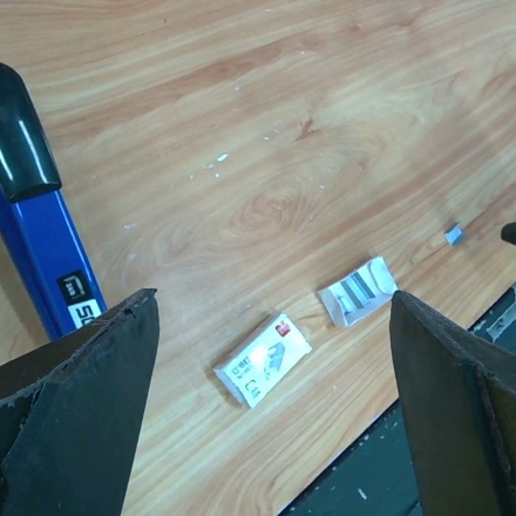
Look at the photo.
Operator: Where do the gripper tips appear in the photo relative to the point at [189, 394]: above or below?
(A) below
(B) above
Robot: B
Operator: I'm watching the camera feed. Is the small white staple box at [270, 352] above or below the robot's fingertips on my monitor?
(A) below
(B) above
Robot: A
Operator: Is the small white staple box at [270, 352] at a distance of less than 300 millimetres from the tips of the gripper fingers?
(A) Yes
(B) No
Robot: A
